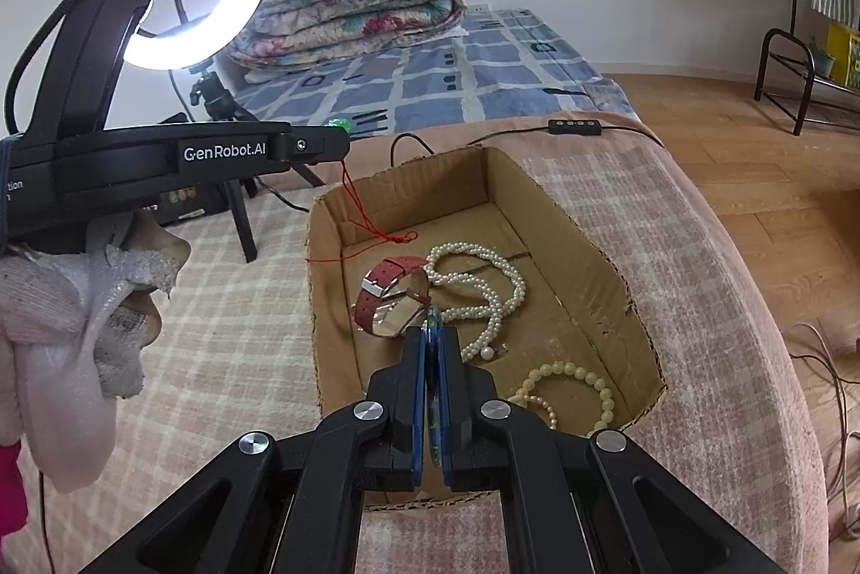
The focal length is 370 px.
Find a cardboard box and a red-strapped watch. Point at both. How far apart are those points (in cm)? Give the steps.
Cardboard box: at (473, 196), depth ≈ 34.9 cm
Red-strapped watch: at (392, 296), depth ≈ 25.2 cm
Offset in the image plane ≈ 10.4 cm
Depth offset = 34.9 − 25.2 = 9.7 cm
Straight-line distance = √(offset in the image plane² + depth offset²) = √(10.4² + 9.7²) = 14.2 cm
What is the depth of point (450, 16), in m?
0.896
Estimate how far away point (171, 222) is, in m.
0.455
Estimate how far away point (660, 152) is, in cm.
38.3
